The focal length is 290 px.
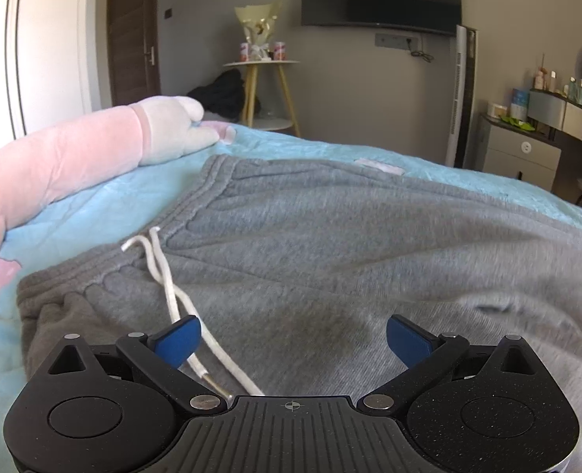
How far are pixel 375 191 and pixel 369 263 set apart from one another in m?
0.13

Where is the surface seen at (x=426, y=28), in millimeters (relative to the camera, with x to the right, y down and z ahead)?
(722, -1128, 1166)

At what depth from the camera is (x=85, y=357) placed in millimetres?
68

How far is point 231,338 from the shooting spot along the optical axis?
0.536 feet

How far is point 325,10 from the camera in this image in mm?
1335

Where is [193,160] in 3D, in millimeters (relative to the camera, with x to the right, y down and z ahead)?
(-168, -132, 483)

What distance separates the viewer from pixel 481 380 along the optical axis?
6.0cm

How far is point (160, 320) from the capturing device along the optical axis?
0.17 meters

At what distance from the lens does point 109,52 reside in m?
2.14

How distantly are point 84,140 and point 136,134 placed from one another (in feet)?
0.32

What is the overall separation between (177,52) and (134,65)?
58.7cm

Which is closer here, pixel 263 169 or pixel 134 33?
pixel 263 169

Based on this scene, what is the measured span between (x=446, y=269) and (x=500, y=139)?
1.22 meters

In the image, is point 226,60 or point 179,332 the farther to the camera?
point 226,60

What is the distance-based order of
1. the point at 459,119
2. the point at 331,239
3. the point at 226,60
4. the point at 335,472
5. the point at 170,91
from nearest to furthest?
the point at 335,472 → the point at 331,239 → the point at 459,119 → the point at 226,60 → the point at 170,91

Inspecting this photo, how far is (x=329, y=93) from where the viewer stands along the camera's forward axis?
1672 mm

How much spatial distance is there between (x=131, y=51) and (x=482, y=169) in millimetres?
2942

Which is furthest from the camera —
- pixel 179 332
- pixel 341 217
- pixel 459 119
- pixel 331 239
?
pixel 459 119

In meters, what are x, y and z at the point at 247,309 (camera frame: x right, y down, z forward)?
(-0.027, 0.045, 0.178)

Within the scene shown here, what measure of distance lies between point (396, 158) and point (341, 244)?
0.29m

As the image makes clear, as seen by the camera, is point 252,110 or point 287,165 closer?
point 287,165

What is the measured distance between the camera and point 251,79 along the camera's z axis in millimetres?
1522

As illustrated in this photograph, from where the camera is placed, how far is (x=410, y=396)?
6.1 centimetres
